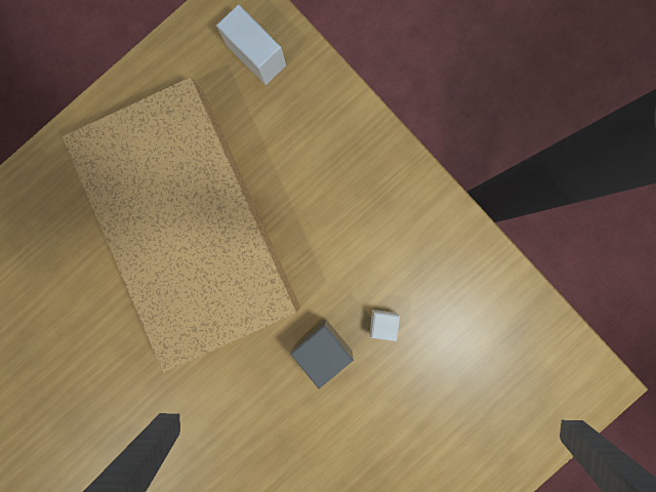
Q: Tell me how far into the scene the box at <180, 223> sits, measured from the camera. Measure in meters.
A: About 0.333 m.
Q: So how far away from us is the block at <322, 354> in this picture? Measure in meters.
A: The depth is 0.326 m.
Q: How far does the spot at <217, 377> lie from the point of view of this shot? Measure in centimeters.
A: Roughly 36.6 cm from the viewpoint.
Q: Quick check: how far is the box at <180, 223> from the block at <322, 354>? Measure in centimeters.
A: About 16.4 cm, straight-line.
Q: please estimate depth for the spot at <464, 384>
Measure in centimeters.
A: I'd estimate 35.9 cm.
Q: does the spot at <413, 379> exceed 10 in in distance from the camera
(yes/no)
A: Yes.
